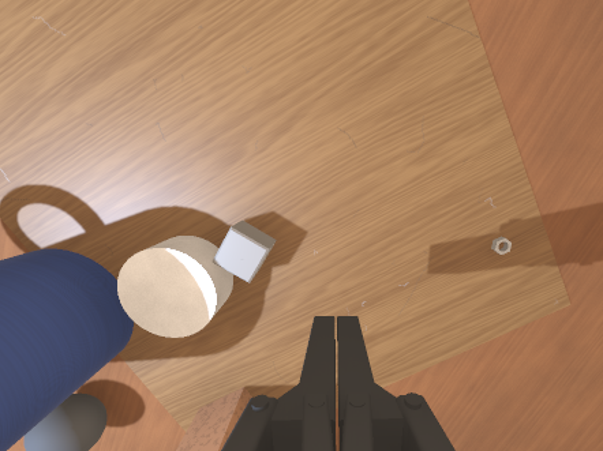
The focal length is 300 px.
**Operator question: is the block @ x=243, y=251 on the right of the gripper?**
no

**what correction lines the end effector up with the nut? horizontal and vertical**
right: 10.9cm, up: 2.0cm

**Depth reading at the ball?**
19.4cm

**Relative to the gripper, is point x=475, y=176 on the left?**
no

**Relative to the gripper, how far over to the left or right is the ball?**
left: 17.2cm

